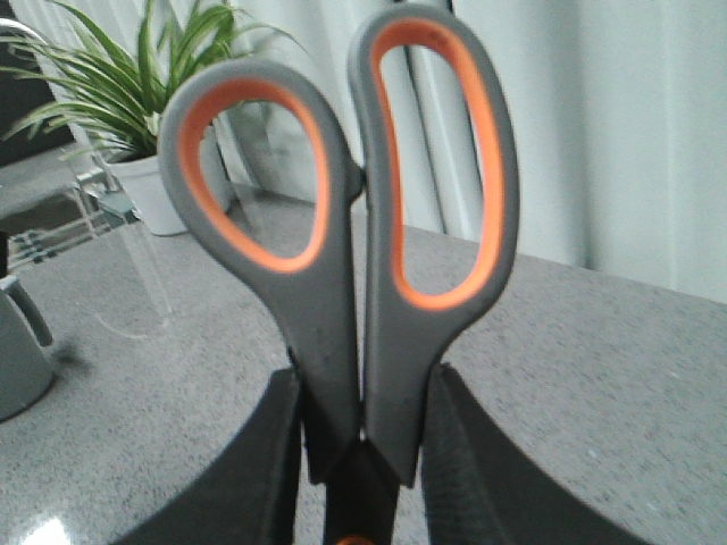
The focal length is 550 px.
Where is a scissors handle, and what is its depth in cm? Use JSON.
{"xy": [412, 324], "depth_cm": 12.2}
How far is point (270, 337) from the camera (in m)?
0.56
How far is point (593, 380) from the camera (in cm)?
41.4
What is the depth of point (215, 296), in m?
0.68
